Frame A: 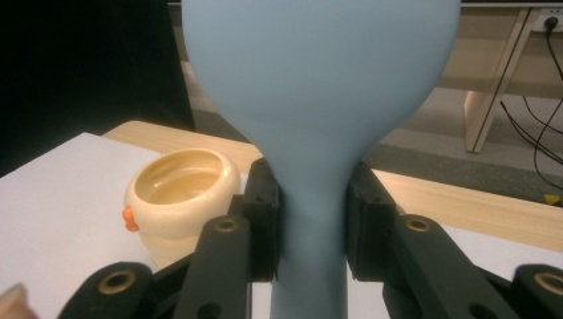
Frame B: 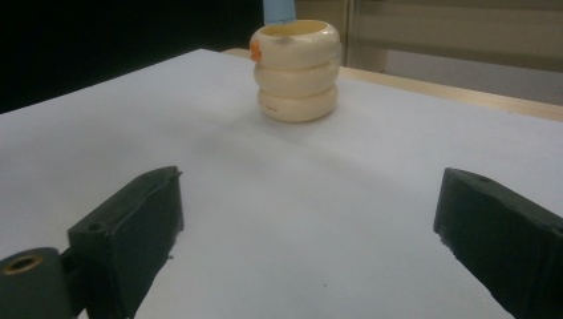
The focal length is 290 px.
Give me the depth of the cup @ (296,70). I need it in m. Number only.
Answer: 0.308
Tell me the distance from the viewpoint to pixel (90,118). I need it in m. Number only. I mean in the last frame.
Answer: 0.410
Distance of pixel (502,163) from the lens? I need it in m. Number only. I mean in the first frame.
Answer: 1.416
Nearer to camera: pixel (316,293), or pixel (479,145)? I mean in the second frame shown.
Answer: pixel (316,293)
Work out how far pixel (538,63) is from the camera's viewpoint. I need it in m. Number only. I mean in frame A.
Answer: 1.180
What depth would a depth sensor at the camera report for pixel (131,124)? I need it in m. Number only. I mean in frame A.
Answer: 0.602
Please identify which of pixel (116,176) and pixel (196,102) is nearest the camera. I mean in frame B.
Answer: pixel (116,176)
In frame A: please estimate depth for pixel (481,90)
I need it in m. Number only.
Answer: 1.339
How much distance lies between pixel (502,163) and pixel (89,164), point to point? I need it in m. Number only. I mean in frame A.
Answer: 1.702
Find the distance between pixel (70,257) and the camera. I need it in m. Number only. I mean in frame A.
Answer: 0.314
